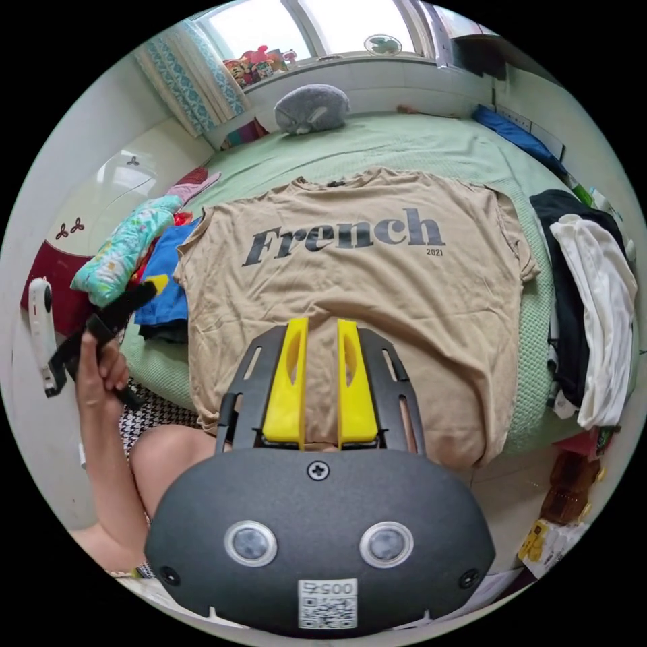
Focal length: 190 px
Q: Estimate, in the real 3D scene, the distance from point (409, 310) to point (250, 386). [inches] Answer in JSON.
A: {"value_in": 7.5}
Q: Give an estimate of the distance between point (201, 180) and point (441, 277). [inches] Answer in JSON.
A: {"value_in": 46.5}
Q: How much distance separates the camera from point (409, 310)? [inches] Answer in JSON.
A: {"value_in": 8.1}
